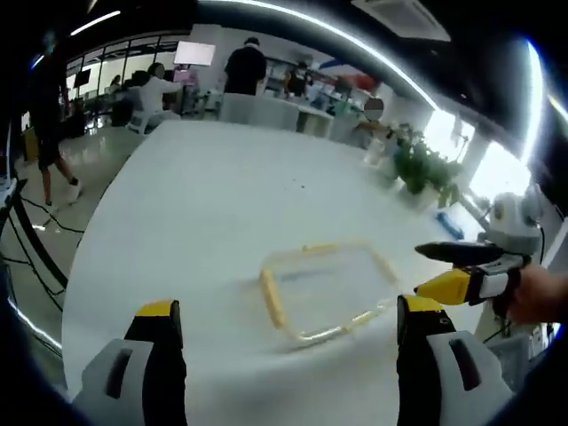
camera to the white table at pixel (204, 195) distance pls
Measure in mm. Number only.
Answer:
366
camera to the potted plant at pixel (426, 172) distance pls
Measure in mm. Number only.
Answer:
602
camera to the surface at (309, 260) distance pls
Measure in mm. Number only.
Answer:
313
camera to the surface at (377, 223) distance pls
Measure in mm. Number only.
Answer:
477
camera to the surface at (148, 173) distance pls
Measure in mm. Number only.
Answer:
366
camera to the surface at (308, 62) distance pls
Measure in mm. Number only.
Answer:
3595
